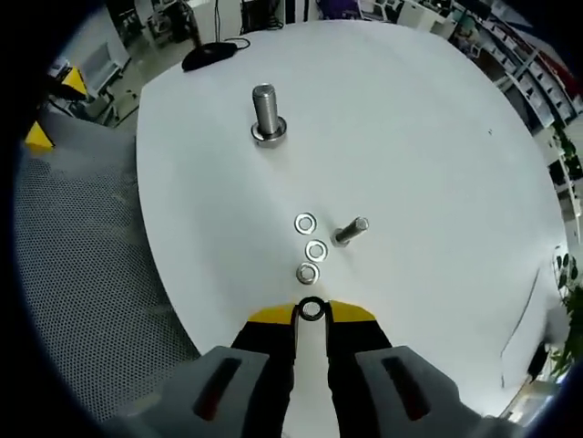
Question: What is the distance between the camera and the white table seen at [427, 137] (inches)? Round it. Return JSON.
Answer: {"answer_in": 8}

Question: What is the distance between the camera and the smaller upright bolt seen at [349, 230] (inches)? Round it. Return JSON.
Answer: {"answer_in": 5}

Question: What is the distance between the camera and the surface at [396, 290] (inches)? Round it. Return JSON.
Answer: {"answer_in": 6}

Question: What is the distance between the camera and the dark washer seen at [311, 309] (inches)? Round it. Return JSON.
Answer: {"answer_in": 5}

